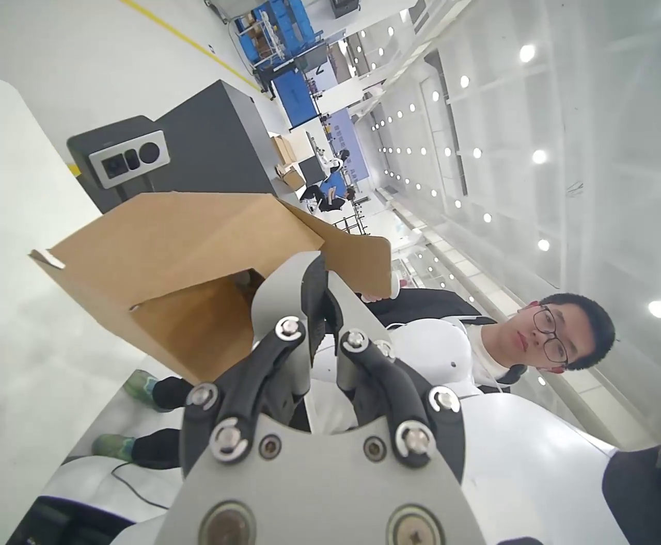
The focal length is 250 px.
1. Relative to the camera, is the surface at column 85, row 84 farther off than the surface at column 485, row 120?
No.
2. Which of these is closer to the viewer: the surface at column 287, row 57 or the surface at column 529, row 283?
surface at column 287, row 57
3. How far off is the surface at column 457, row 183 from whoever took this picture in m? Leave out the unit.
7.40
4. Compared to the surface at column 488, row 146, how much farther from the lens is the surface at column 418, row 85 in m? Leave out the unit.
0.91
5. What's the spatial distance between the surface at column 457, row 183 and the surface at column 85, row 84 in m? Leave out the unit.
8.39
